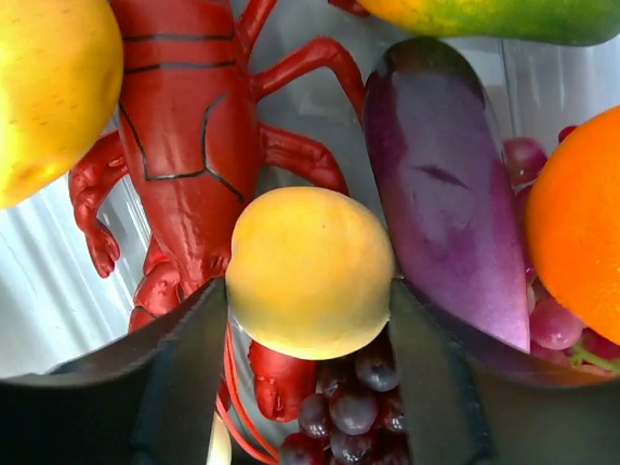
The camera is separated from the spot at pixel (404, 250) by 14.0 cm.
Measured from the camera, the yellow fruit near (310, 274) is 13.0 cm away.
Between the spot at pixel (403, 90) and the yellow fruit near (310, 274), the distance is 6.8 cm.
The distance from the camera to the spot at pixel (298, 457) is 19.4 cm.
The camera is separated from the spot at pixel (552, 229) by 12.4 cm.
